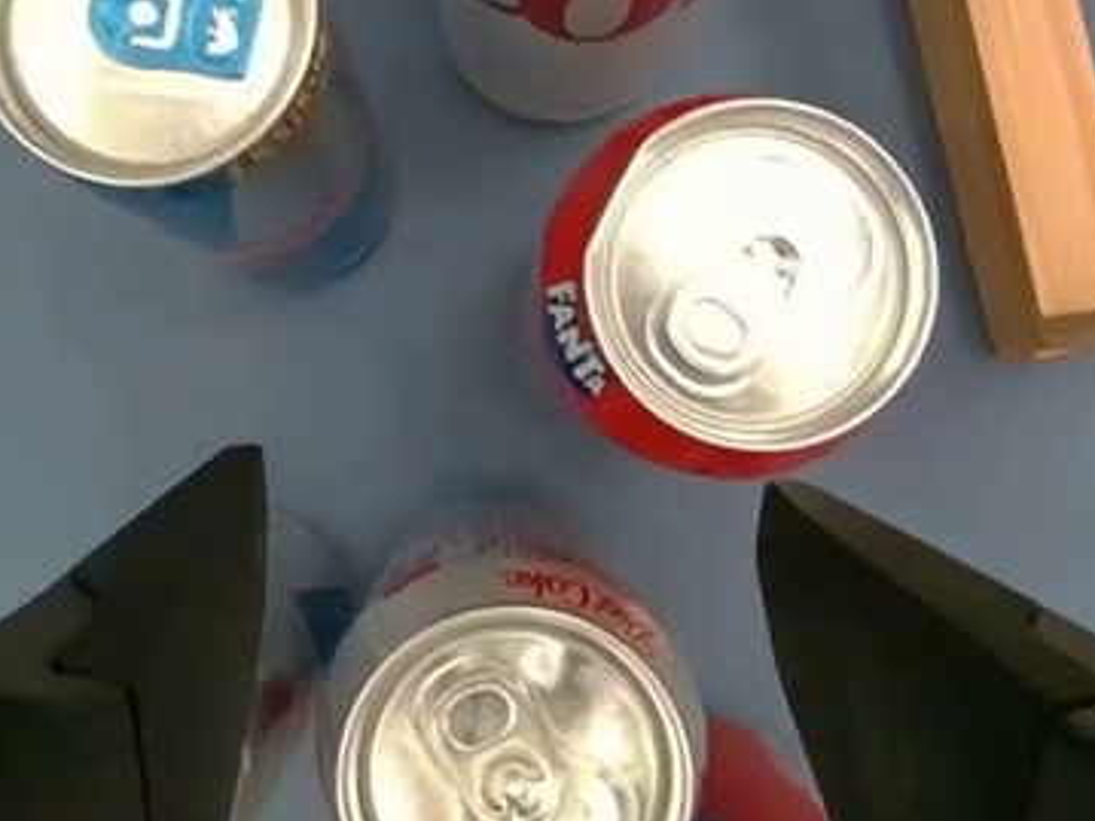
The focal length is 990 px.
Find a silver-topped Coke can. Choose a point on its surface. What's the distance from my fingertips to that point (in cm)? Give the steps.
Where the fingertips would meet: at (545, 524), depth ≈ 10.9 cm
Silver-topped Coke can: at (507, 749), depth ≈ 14.8 cm
Ahead = object depth − fingertip depth = 14.8 − 10.9 = 3.9 cm
Right of the fingertips ≈ -0.2 cm
Down from the fingertips ≈ 4.0 cm
Straight-line distance = √(ahead² + right² + down²) = √(3.9² + (-0.2)² + 4.0²) = 5.6 cm
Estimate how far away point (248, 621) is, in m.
0.09
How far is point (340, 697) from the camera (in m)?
0.16
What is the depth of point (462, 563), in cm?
16.7
